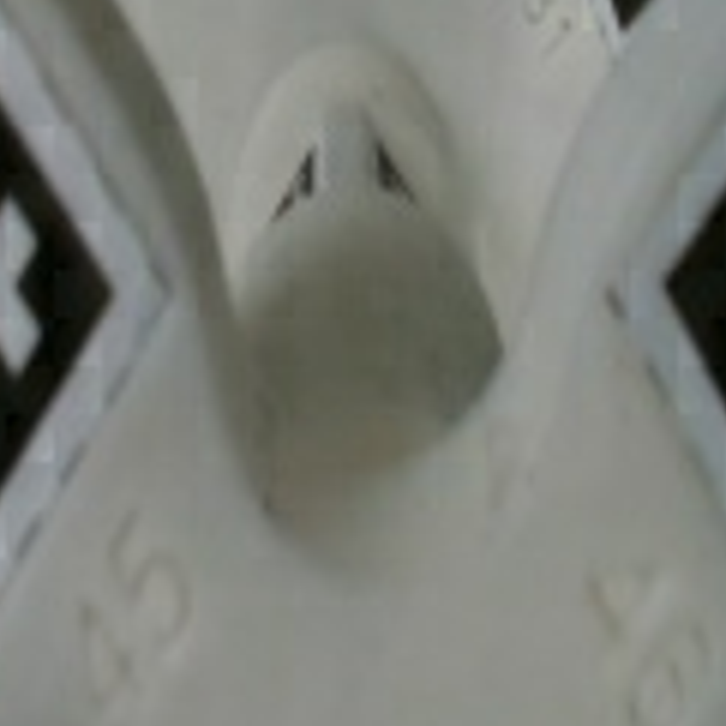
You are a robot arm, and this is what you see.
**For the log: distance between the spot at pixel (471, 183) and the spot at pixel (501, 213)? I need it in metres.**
About 0.007 m.

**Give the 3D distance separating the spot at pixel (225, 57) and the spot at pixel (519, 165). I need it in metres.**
About 0.055 m.

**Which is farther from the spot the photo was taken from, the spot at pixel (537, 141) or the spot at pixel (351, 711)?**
The spot at pixel (537, 141).

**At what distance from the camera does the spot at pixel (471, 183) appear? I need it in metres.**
About 0.177 m.

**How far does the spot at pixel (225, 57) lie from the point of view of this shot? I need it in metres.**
About 0.172 m.

